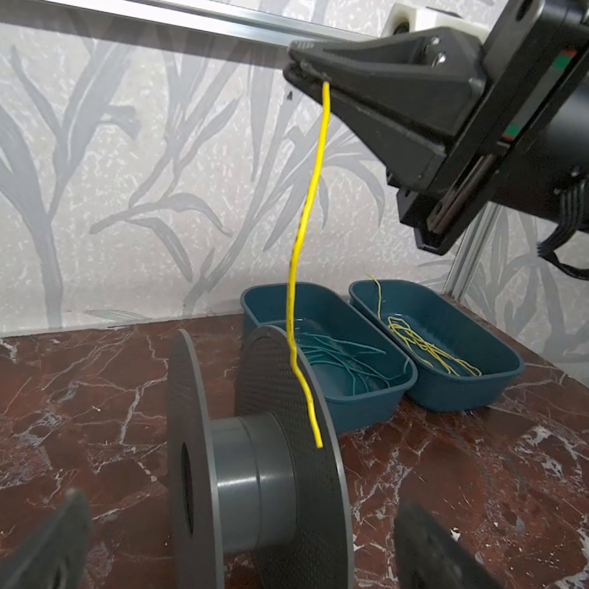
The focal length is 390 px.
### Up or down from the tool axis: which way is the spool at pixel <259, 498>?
down

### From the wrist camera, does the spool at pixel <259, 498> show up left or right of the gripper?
right

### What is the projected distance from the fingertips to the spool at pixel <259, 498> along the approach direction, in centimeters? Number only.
9.9

